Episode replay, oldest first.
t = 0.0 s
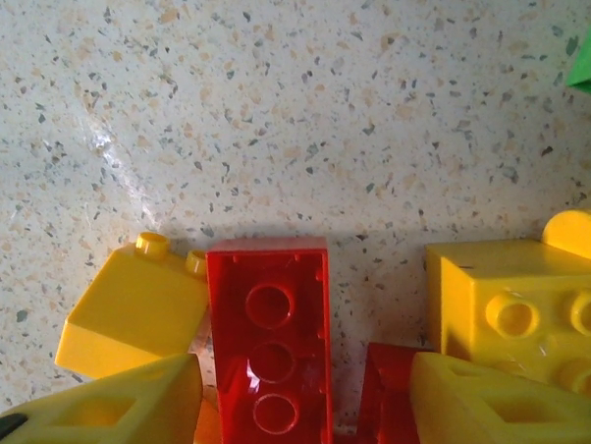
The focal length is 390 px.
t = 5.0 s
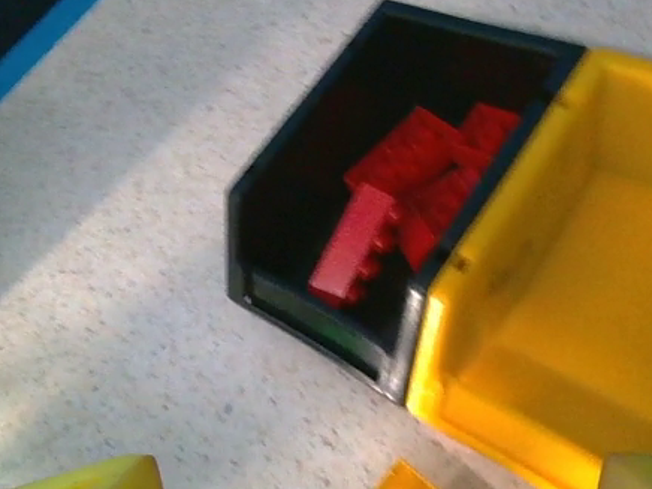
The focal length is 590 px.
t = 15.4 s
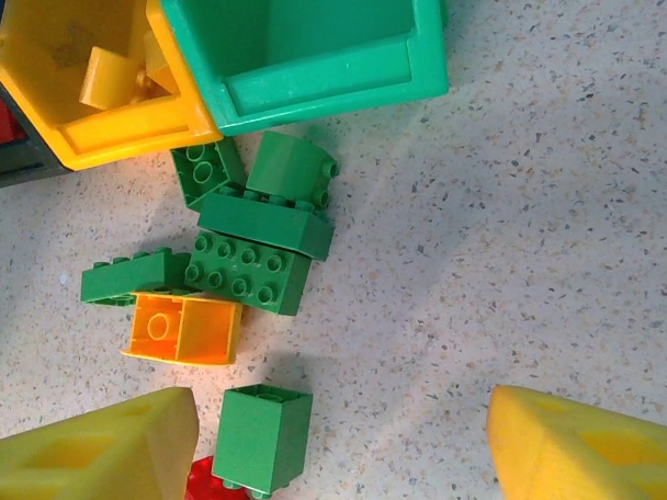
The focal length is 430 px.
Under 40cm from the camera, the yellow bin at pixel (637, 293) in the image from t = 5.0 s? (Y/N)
Y

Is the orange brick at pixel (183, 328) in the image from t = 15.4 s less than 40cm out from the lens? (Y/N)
Y

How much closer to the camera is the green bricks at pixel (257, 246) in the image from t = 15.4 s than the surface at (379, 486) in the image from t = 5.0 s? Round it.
3cm

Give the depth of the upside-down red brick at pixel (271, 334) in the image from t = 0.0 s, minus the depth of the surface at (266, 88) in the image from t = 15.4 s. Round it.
-10cm

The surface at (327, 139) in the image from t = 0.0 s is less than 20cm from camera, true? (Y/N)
Y

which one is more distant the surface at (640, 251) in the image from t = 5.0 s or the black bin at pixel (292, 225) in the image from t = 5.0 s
the black bin at pixel (292, 225) in the image from t = 5.0 s

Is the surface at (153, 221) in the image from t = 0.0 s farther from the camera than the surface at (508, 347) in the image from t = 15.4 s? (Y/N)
N

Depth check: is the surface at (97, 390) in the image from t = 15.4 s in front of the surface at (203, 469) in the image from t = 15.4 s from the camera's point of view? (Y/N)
N

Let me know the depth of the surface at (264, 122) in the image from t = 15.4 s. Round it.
roughly 22cm

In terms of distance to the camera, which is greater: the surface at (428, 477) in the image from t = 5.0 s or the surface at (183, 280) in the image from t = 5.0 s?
the surface at (183, 280) in the image from t = 5.0 s

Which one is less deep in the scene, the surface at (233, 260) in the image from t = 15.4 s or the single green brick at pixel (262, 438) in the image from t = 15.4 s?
the single green brick at pixel (262, 438) in the image from t = 15.4 s

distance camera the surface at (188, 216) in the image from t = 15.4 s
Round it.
roughly 27cm

